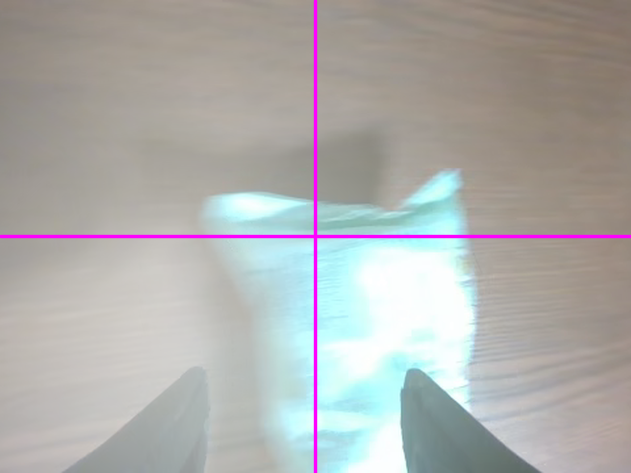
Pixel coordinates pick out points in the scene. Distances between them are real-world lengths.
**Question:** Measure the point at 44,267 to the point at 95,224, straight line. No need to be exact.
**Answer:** Close to 18 mm.

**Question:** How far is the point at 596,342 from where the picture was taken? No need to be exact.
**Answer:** The point at 596,342 sits about 224 mm away.

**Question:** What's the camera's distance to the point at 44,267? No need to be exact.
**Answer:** It's about 119 mm away.

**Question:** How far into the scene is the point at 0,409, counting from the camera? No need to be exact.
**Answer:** It's roughly 117 mm from the lens.

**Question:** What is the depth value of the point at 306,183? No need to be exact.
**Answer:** Roughly 151 mm.

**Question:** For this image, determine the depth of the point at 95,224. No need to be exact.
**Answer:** Approximately 124 mm.

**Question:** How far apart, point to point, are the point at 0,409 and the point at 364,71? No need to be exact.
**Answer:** Best guess: 159 mm.

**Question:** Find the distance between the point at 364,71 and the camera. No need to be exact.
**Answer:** 158 mm.

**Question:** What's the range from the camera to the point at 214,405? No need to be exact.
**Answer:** Roughly 143 mm.

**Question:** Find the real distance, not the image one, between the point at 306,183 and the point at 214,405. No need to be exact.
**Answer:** Approximately 82 mm.

